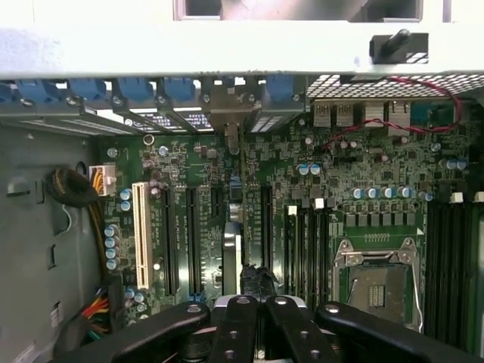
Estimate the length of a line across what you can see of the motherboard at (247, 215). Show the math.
Real size ≈ 27.4 cm
Endpoints: (105, 212), (427, 220)
Size in the image = √((427 − 105)² + (220 − 212)²) = 322 px
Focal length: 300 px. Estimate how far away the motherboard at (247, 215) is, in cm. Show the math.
Depth = focal length × real size ÷ size in the image = 300 × 27.4 ÷ 322 = 25.5 cm
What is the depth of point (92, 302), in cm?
21.6
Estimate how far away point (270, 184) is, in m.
0.248
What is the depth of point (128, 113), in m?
0.143
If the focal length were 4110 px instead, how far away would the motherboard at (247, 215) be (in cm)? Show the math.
Depth = focal length × real size ÷ size in the image = 4110 × 27.4 ÷ 322 = 349.7 cm
